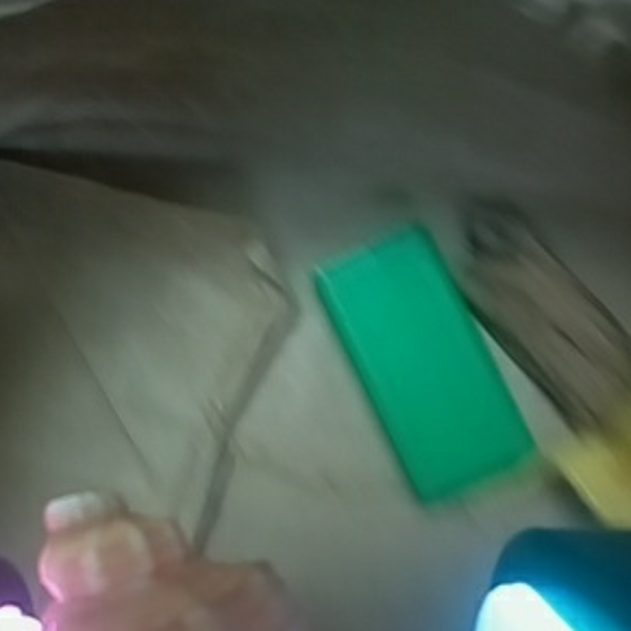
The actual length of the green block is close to 61 millimetres.
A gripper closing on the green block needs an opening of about 30 millimetres.
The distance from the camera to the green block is 169 millimetres.
